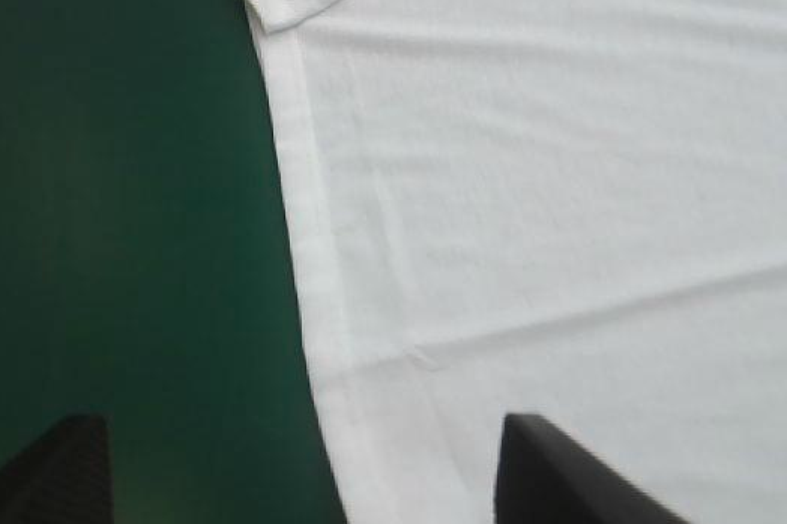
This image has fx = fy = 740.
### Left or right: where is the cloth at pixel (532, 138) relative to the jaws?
right

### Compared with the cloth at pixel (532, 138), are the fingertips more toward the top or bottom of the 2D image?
bottom

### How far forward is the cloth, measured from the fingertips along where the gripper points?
around 26.7 cm

